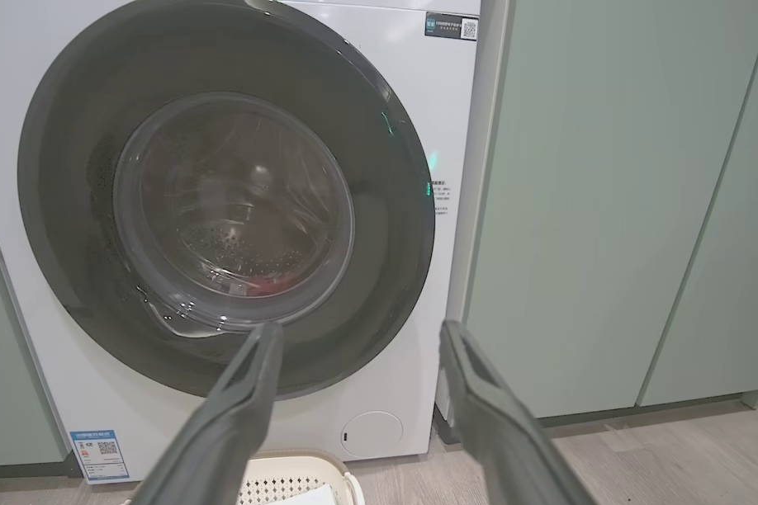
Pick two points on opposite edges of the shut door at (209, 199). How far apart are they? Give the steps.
True span ≈ 49.7 cm
Edge pixels: (19, 199), (433, 199)
Span in pixels = 433 - 19 = 414 px
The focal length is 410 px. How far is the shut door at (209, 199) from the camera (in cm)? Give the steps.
Depth = focal length × true span / span in pixels = 410 × 49.7 / 414 = 49.2 cm
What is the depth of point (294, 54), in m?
0.449
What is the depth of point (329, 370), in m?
0.602
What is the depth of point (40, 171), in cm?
44.9
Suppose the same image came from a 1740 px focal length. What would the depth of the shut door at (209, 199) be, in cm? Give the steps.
Depth = focal length × true span / span in pixels = 1740 × 49.7 / 414 = 208.9 cm
